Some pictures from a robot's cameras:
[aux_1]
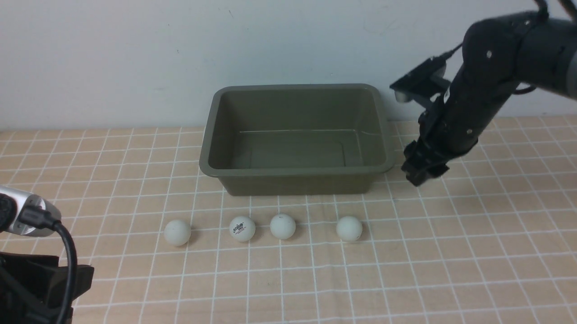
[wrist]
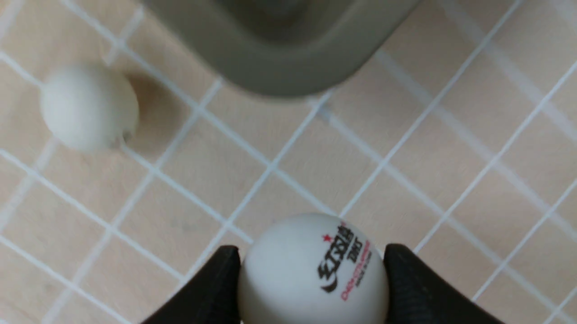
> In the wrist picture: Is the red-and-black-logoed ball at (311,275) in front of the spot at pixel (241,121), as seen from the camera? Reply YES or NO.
YES.
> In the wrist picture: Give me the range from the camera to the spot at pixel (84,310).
Approx. 22.9 cm.
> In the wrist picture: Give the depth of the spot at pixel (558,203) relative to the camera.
Approx. 23.7 cm.
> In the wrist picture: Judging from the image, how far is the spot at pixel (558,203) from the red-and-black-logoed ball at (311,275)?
Approx. 20.3 cm.
